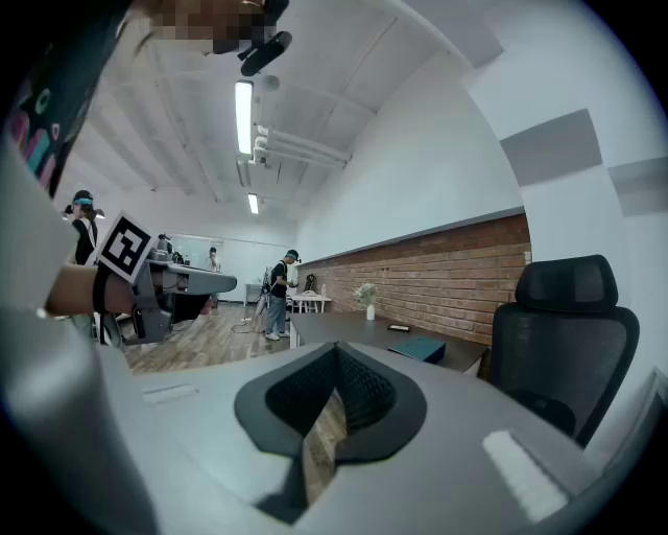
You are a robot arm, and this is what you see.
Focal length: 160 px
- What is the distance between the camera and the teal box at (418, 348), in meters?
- Around 0.53 meters.
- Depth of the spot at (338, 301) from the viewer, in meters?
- Around 2.25 meters.
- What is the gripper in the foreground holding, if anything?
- Nothing, it is empty
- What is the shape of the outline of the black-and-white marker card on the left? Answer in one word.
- Square
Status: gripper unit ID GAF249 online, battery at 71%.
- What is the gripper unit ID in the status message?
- The gripper unit ID is GAF249.
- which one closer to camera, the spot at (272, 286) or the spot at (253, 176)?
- The spot at (272, 286).
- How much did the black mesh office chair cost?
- The photo doesn't show what the chair cost, so I can't tell.
